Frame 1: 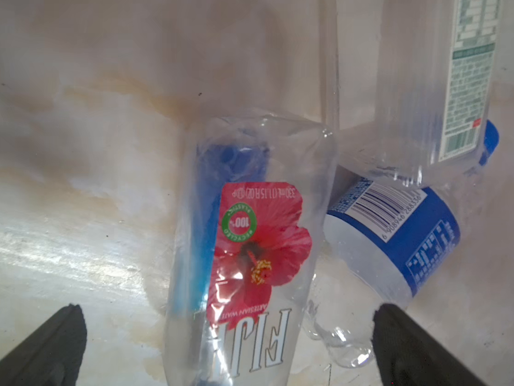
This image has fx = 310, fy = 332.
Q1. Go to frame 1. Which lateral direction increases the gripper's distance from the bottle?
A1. left

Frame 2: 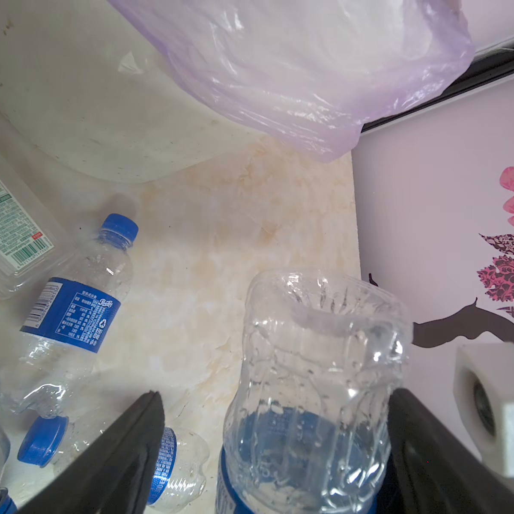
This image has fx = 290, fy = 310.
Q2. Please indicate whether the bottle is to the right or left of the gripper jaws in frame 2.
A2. left

